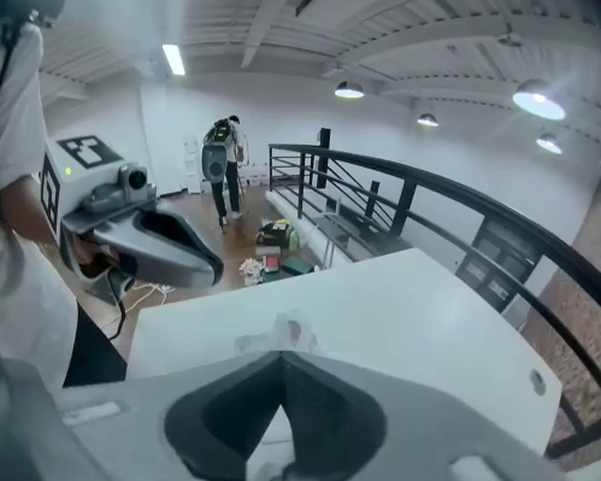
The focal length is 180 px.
how far the point at [207, 207] from the point at [206, 129]
[feet] Number only.
Answer:
6.5
camera to the point at [224, 104] distance pls
[feet] Number only.
Answer:
11.0
Give me the depth of the point at [207, 207]. [feet] Number only.
Answer:
9.8
Based on this photo, what's the distance between the point at [157, 119] and the point at [224, 104]? [feet] Number only.
Answer:
4.8
distance camera the point at [440, 324]
[feet] Number only.
Answer:
1.0
I need the actual distance from the point at [423, 154] to the point at [354, 135], not the on-screen one. [feet] Number only.
Answer:
8.0
Need depth of the point at [206, 129] from the camera. [feet] Number only.
Answer:
11.2
